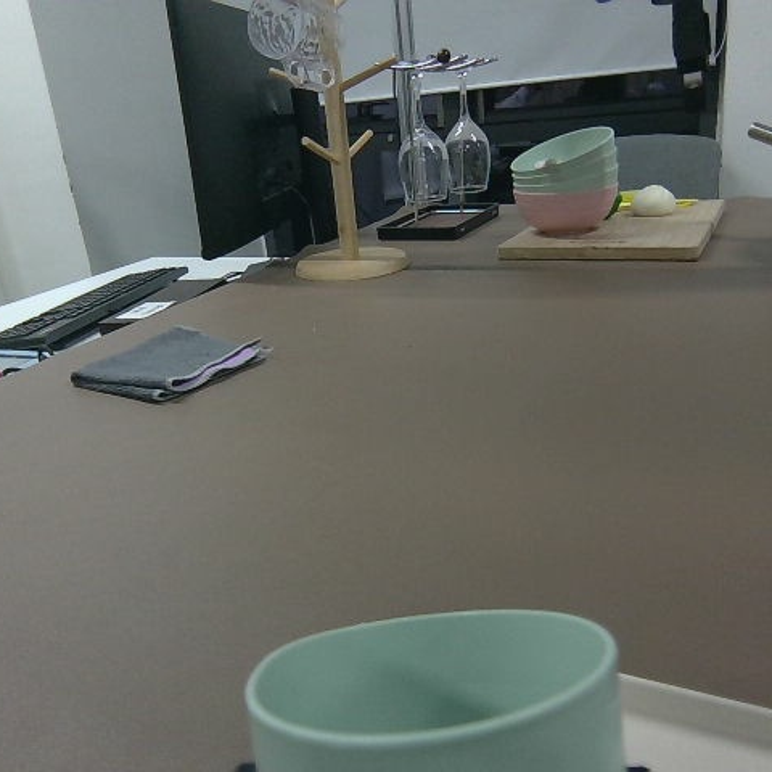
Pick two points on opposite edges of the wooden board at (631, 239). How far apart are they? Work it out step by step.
Physical span ≈ 25.3 cm
Endpoints: (506, 258), (713, 228)
Span in pixels = sqrt((713 - 506)^2 + (258 - 228)^2) = 209 px
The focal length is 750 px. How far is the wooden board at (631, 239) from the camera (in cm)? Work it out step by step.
Depth = focal length * physical span / span in pixels = 750 * 25.3 / 209 = 90.8 cm
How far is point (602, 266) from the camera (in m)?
0.86
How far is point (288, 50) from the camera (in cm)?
83.0
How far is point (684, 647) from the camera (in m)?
0.29
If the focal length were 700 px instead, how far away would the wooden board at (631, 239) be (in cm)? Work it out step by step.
Depth = focal length * physical span / span in pixels = 700 * 25.3 / 209 = 84.7 cm
